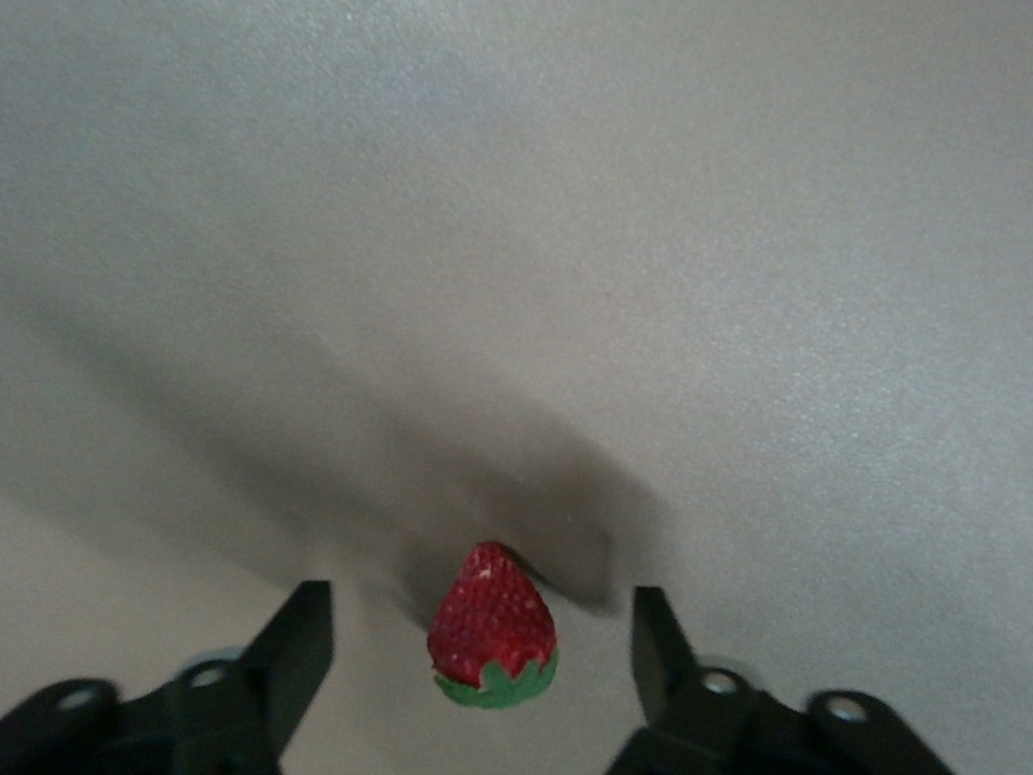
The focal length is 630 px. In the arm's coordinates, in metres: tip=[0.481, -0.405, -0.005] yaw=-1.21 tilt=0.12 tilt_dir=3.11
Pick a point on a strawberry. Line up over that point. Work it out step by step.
Strawberry: at (493, 646)
Going straight down, the gripper lands at: (482, 631)
Error right in the image ≈ 0.006 m
Error up in the image ≈ 0.014 m (measured in the arm's xy plane; from this camera angle, the point appears below the landing spot)
Image right, in the arm's axes = (cos(yaw), sin(yaw)) = (cos(-1.21), sin(-1.21)) = (0.353, -0.936)
Image up, in the arm's axes = (-sin(yaw), cos(yaw)) = (0.936, 0.353)
Move = error right · image right + error up · image up = 0.006 · (0.353, -0.936) + 0.014 · (0.936, 0.353) = (0.015, -0.001) m
Goal = tip + move = (0.481, -0.405) + (0.015, -0.001) = (0.496, -0.406) m
Distance to move = √(0.015² + (-0.001)²) = 0.015 m
Already lined up (within 0.02 m)? 0.015 < 0.02, so yes
